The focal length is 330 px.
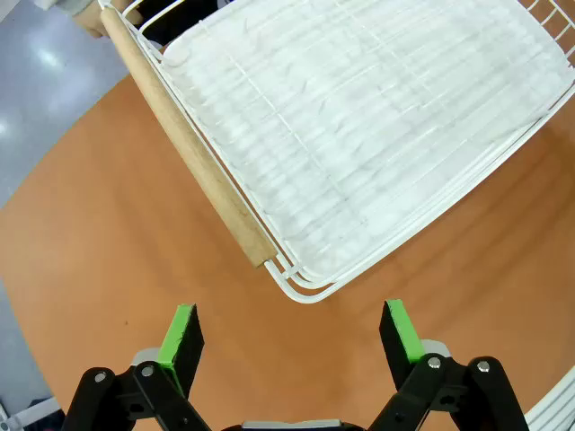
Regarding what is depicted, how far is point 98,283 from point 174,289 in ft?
0.322

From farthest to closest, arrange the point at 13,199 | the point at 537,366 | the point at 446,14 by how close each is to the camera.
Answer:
the point at 13,199 > the point at 446,14 > the point at 537,366

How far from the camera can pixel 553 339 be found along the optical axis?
0.829 ft

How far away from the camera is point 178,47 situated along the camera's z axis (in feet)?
1.070

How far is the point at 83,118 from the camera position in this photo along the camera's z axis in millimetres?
339

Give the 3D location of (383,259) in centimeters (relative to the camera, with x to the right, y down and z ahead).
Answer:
(8.7, 3.6, 28.5)

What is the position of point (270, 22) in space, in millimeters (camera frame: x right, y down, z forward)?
(-18, -223, 321)

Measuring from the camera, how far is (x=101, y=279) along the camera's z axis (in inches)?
12.35

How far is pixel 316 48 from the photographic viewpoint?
0.310 m

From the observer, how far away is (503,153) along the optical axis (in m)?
0.277

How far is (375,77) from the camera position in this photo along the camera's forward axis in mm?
300

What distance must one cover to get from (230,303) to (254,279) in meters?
0.033

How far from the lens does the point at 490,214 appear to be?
0.277 meters

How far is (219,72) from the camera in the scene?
0.319 m

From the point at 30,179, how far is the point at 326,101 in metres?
0.395

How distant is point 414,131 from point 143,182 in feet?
0.917

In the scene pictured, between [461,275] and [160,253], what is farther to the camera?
[160,253]

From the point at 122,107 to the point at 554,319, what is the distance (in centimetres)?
54.5

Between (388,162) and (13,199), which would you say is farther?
(13,199)

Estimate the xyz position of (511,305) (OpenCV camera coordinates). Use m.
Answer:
(0.225, 0.086, 0.265)

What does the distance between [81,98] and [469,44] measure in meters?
1.344

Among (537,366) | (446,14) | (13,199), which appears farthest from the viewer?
(13,199)
